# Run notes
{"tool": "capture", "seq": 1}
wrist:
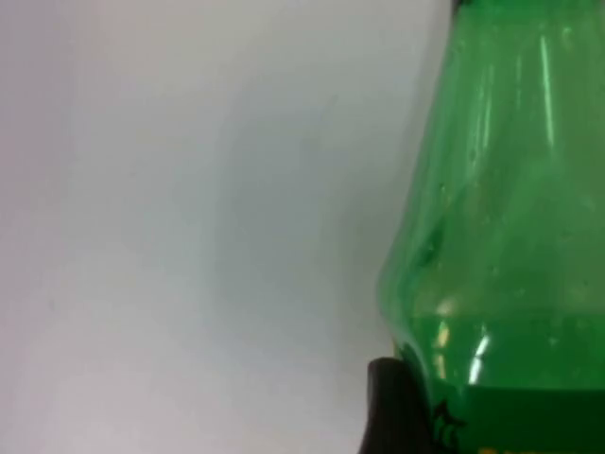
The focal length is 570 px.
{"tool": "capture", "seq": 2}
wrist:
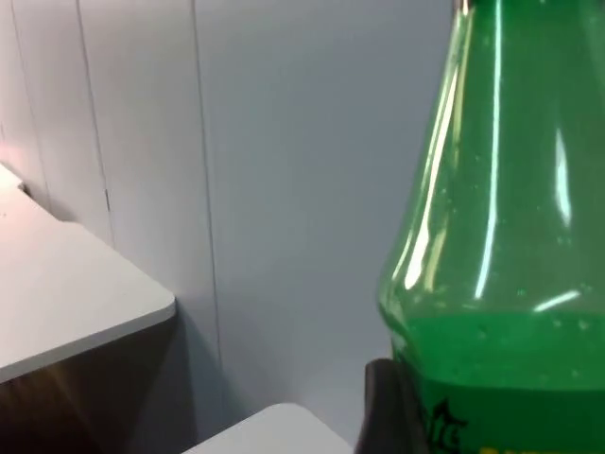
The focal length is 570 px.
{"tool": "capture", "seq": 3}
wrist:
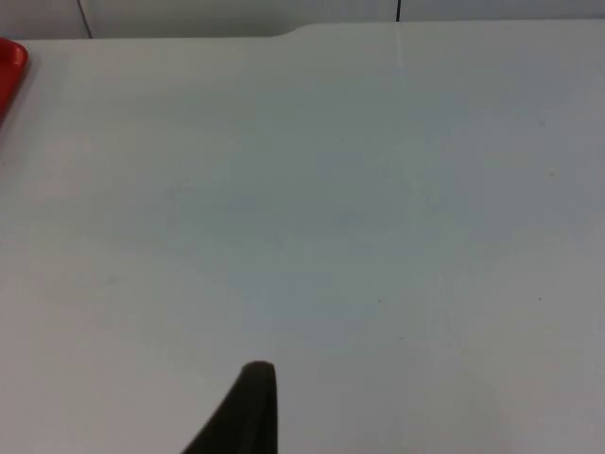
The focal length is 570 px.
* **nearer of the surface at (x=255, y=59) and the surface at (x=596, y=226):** The surface at (x=596, y=226).
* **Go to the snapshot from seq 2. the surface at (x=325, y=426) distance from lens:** 725 millimetres.
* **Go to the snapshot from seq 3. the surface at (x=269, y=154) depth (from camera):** 586 millimetres.
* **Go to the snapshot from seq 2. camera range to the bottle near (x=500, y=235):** 92 millimetres.
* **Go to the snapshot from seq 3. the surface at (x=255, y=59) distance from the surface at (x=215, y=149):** 165 millimetres.
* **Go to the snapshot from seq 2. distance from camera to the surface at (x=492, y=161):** 94 millimetres.
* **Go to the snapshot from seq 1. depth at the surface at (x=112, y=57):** 171 millimetres.
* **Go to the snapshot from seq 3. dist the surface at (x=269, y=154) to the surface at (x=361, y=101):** 129 millimetres.
